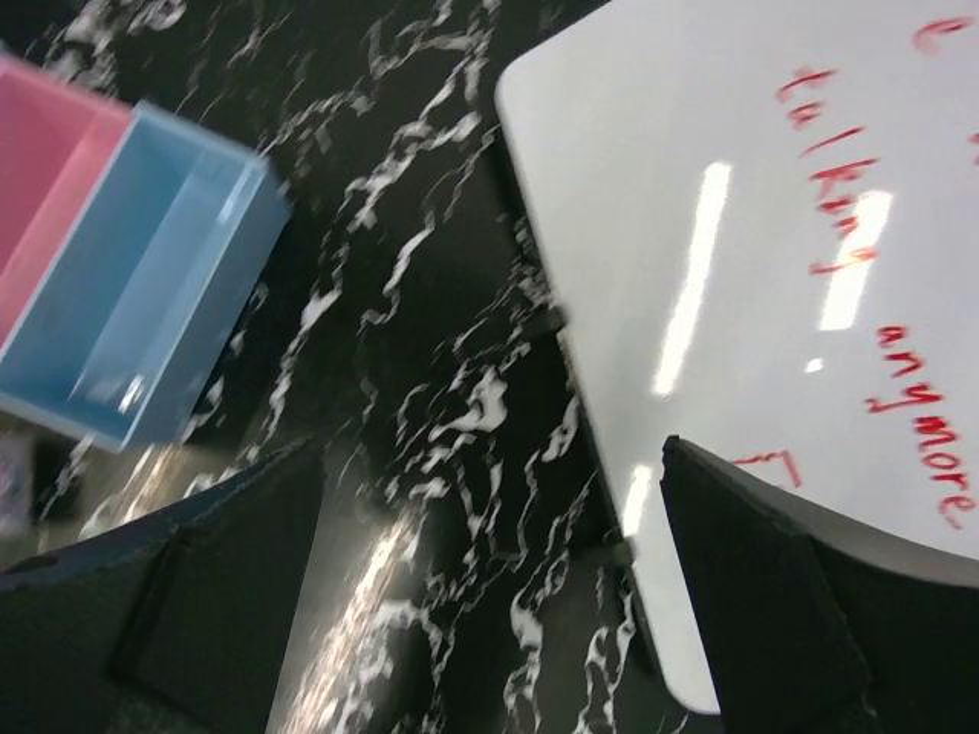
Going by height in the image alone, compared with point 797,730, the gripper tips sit higher.
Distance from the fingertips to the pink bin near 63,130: 15 inches.
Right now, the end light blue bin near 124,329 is 12 inches from the gripper tips.
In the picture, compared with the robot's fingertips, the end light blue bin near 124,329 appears higher.
